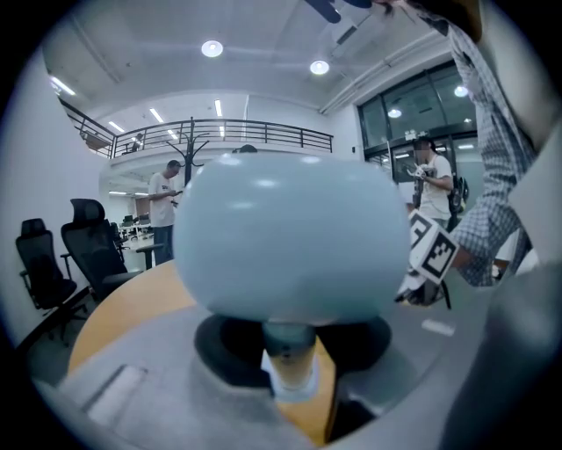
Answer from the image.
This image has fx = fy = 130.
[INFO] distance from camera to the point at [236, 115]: 3.87 m.
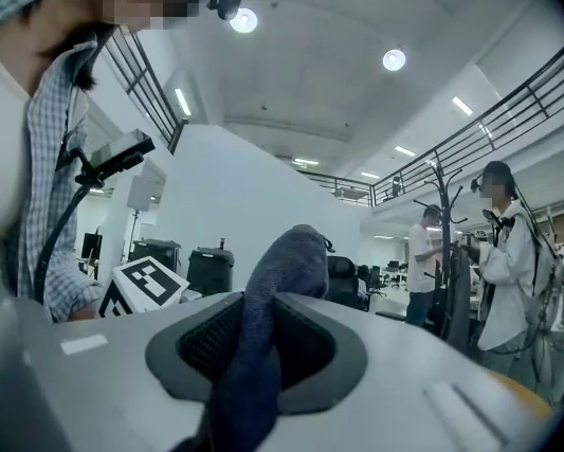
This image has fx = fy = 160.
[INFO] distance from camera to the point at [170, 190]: 2.20 m.
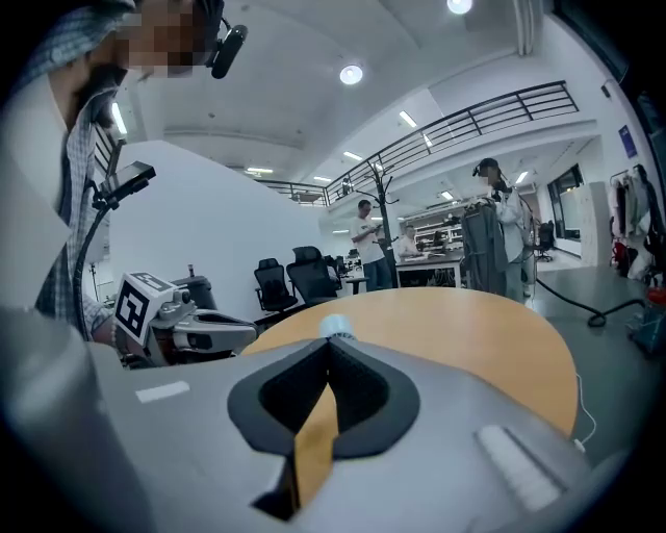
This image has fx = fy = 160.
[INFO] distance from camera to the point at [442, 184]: 3.17 m.
